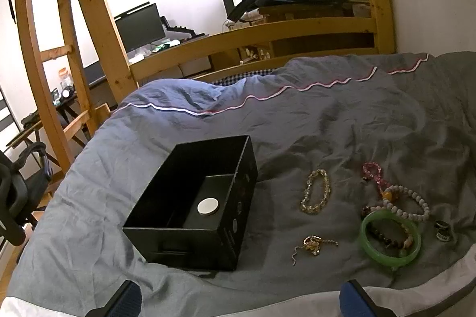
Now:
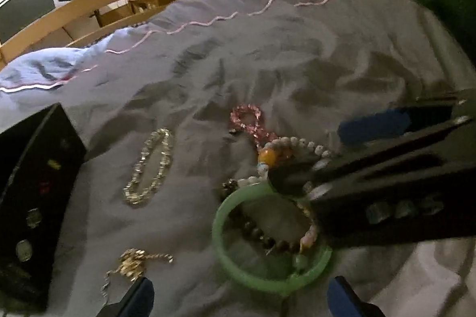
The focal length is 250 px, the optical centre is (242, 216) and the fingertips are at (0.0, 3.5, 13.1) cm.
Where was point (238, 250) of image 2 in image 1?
[373, 243]
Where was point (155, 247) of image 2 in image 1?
[326, 236]
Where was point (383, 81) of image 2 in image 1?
[454, 150]
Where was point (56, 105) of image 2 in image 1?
[248, 138]
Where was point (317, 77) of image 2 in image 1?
[413, 147]
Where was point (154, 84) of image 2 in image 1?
[309, 137]
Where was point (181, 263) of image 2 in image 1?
[342, 246]
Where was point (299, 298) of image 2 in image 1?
[401, 272]
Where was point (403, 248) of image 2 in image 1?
[457, 253]
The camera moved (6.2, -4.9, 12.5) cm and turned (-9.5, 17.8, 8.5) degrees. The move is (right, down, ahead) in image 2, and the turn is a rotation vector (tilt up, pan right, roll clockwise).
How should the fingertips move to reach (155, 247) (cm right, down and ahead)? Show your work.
Match in image 1: (326, 236)
Lens distortion: too large to triangulate
Depth by eye ≈ 15.0 cm
Right of the camera ≈ -5.5 cm
Down from the camera ≈ 1.9 cm
From the fingertips = (right, down, depth) − fingertips = (-5.5, 1.9, 15.0) − (0.0, 3.5, 13.1) = (-5.5, -1.6, 1.9) cm
Would closing now pinch that exact spot? no
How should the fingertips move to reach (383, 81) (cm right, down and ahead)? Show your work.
Match in image 1: (454, 150)
Lens distortion: too large to triangulate
Depth by eye ≈ 20.9 cm
Right of the camera ≈ 15.2 cm
Down from the camera ≈ -14.6 cm
From the fingertips = (right, down, depth) − fingertips = (15.2, -14.6, 20.9) − (0.0, 3.5, 13.1) = (15.2, -18.1, 7.8) cm
Would closing now pinch that exact spot? no
